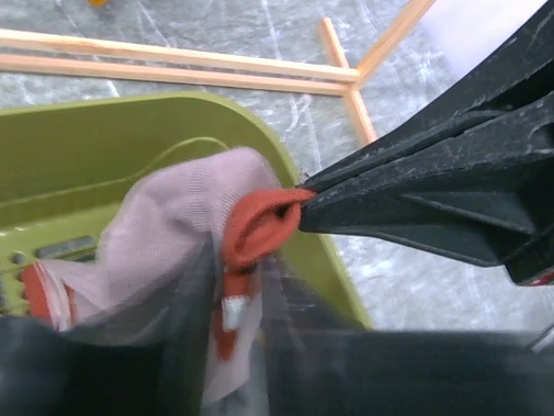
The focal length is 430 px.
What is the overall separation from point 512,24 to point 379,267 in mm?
525

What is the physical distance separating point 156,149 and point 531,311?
56.7 cm

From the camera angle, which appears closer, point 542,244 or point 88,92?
point 542,244

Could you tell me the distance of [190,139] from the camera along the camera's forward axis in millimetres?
362

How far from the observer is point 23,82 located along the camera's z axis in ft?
1.462

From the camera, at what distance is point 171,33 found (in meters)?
0.565

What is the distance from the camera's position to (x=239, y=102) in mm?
562

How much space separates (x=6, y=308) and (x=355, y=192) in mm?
324

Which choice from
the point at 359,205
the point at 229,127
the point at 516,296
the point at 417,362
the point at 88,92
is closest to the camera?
the point at 417,362

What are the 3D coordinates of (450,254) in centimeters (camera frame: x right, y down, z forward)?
(6.4, 1.7, 16.3)

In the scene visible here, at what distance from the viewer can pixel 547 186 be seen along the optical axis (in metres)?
0.140

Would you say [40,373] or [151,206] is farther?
[151,206]

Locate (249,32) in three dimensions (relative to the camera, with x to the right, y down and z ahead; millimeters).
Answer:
(-41, -261, 629)

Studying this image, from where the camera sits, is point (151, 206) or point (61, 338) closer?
point (61, 338)

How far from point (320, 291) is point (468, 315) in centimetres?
33.7

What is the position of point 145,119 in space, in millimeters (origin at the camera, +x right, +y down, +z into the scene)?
(-100, -67, 318)

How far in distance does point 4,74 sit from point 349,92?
44.4 centimetres

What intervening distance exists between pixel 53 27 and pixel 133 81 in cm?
11.4

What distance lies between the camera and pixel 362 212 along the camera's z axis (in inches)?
5.93

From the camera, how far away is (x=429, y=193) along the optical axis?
144mm

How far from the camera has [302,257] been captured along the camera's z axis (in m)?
0.338

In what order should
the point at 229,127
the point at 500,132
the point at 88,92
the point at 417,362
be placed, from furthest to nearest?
the point at 88,92, the point at 229,127, the point at 500,132, the point at 417,362

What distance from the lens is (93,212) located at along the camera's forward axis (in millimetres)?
396
